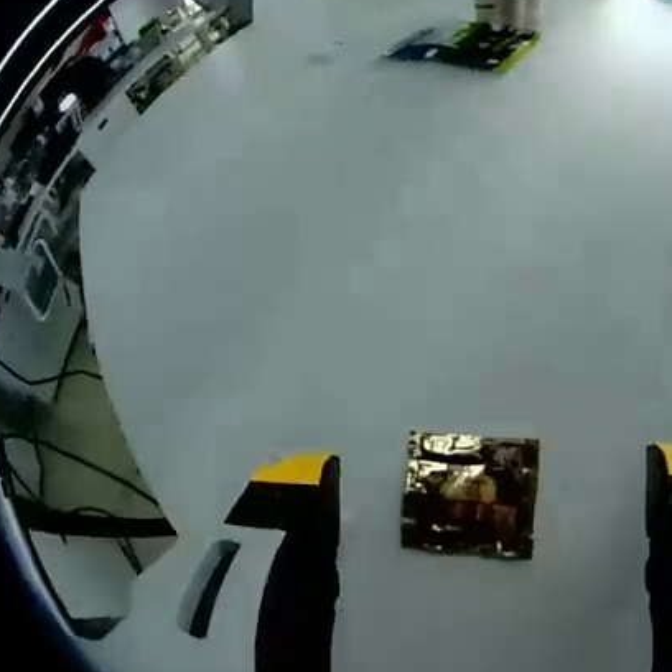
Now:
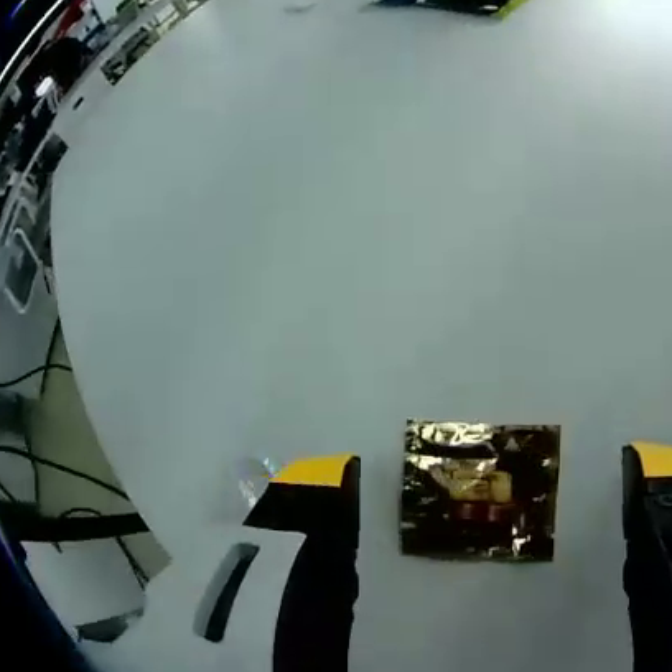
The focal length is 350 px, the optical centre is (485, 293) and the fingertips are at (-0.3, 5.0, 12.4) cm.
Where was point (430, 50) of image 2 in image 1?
[438, 103]
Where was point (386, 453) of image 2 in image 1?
[390, 459]
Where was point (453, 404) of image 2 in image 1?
[451, 413]
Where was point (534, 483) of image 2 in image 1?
[515, 489]
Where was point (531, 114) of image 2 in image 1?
[528, 163]
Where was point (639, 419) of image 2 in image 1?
[626, 432]
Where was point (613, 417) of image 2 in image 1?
[601, 431]
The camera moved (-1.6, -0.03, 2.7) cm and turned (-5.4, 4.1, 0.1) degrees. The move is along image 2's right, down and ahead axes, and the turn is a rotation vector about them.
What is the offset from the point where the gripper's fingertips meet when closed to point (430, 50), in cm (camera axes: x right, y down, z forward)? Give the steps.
Same point in image 1: (438, 103)
Lens distortion: too large to triangulate
Depth by eye ≈ 21.9 cm
Right of the camera ≈ -4.2 cm
Down from the camera ≈ -18.6 cm
From the fingertips = (right, down, depth) - fingertips = (-4.2, -18.6, 21.9) - (-0.3, 5.0, 12.4) = (-3.9, -23.6, 9.5) cm
Between the fingers? no
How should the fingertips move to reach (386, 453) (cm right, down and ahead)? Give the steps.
Same point in image 1: (390, 459)
Lens distortion: too large to triangulate
Depth by eye ≈ 13.3 cm
Right of the camera ≈ -4.2 cm
Down from the camera ≈ 6.8 cm
From the fingertips = (right, down, depth) - fingertips = (-4.2, 6.8, 13.3) - (-0.3, 5.0, 12.4) = (-3.9, 1.8, 0.9) cm
Between the fingers? maybe
